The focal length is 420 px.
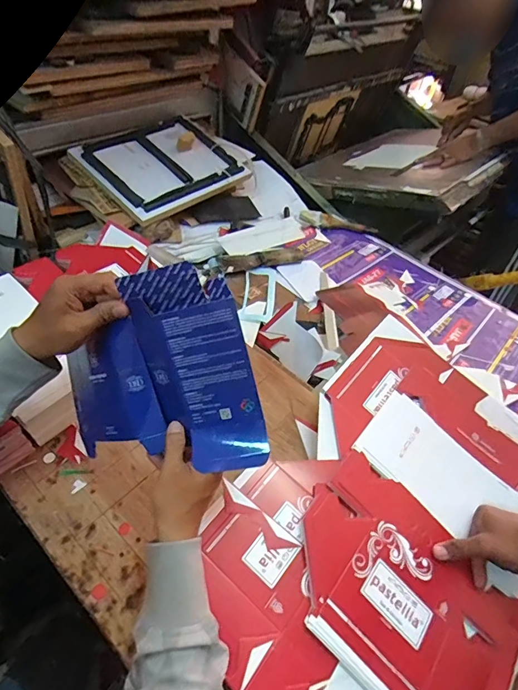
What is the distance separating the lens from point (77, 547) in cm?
50.3

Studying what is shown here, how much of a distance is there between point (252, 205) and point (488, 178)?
2.198 feet

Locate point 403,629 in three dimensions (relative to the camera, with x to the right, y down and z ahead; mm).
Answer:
(166, 327, 483)

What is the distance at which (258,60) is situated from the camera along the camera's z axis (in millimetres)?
1163

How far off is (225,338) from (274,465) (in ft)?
0.693

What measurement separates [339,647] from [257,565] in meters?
0.117

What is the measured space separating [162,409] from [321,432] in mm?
239

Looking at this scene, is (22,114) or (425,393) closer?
(425,393)

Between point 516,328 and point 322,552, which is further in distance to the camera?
point 516,328

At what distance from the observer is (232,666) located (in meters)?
0.426

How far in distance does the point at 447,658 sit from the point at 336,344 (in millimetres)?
454

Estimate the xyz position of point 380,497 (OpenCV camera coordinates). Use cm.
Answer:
(15.9, 20.0, 55.0)

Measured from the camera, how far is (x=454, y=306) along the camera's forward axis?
2.962 ft

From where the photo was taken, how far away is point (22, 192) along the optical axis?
817mm

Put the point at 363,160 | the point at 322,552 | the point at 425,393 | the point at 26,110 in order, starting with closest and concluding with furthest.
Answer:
the point at 322,552 < the point at 425,393 < the point at 26,110 < the point at 363,160

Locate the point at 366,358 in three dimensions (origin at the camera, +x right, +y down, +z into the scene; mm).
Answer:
(172, 21, 674)

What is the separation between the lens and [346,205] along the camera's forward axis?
124.1 cm

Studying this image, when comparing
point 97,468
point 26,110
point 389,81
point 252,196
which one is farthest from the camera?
point 389,81

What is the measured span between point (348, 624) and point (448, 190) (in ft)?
3.294

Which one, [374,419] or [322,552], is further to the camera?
[374,419]

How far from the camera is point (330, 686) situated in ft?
1.438

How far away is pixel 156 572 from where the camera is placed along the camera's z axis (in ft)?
1.344

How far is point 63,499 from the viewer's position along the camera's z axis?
538 millimetres
